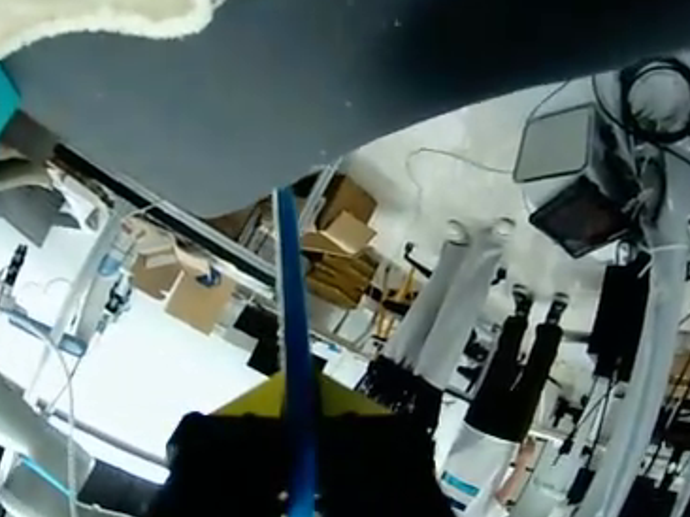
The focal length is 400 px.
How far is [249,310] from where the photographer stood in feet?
10.573

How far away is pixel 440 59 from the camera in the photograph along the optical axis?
152 mm

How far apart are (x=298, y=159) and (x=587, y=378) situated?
13.159 ft

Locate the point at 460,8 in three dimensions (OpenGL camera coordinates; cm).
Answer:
(4.6, 9.1, -12.2)

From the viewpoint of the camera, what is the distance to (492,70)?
144 millimetres

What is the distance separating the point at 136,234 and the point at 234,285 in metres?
0.523

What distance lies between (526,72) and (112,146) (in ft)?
1.976

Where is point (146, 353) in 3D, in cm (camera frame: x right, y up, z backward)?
(-165.3, -84.3, -298.7)

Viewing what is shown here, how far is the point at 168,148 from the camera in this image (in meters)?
0.420

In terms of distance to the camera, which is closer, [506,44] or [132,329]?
[506,44]

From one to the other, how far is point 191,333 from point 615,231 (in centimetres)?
314.9

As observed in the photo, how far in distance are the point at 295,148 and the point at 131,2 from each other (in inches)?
6.98

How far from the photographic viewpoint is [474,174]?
59.17 inches

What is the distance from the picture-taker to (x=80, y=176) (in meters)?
1.180

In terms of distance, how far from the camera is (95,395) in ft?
9.036

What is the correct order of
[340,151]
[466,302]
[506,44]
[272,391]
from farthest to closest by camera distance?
[466,302] → [340,151] → [506,44] → [272,391]

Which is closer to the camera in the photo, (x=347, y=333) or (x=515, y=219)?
(x=515, y=219)

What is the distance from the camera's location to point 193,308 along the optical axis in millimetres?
1757

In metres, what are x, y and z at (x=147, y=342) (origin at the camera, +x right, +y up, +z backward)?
(-1.633, -0.742, -2.994)

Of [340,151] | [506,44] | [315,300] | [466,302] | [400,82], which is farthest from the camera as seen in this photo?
[315,300]

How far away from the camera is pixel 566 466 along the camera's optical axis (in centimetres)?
270.2

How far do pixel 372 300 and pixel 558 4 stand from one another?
334.1 cm

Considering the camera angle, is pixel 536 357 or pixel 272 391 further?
pixel 536 357
